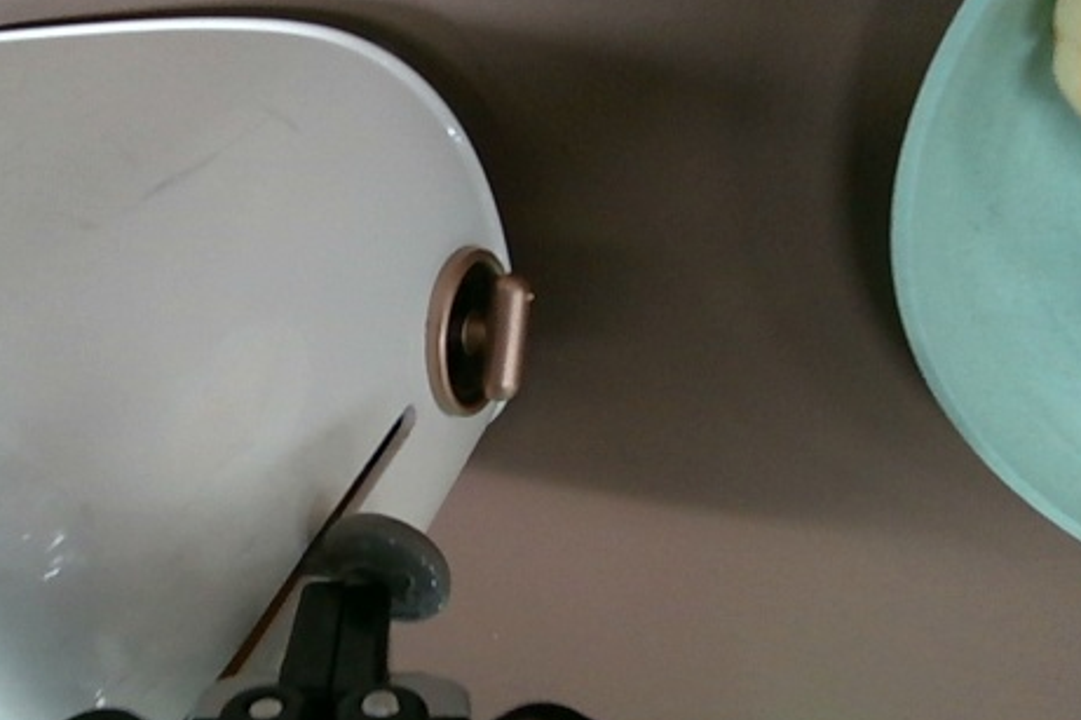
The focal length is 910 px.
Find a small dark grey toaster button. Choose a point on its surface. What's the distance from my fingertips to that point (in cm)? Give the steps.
Where the fingertips would meet: at (354, 617), depth ≈ 15.5 cm
Small dark grey toaster button: at (395, 571), depth ≈ 15.3 cm
Ahead = object depth - fingertip depth = 15.3 - 15.5 = -0.2 cm
Right of the fingertips ≈ 0.7 cm
Down from the fingertips ≈ -0.9 cm
Total distance = √(ahead² + right² + down²) = √((-0.2)² + 0.7² + (-0.9)²) = 1.2 cm
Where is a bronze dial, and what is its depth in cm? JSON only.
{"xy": [484, 334], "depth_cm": 20.8}
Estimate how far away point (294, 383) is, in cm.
16.1
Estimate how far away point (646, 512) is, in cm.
28.7
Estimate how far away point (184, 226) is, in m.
0.160
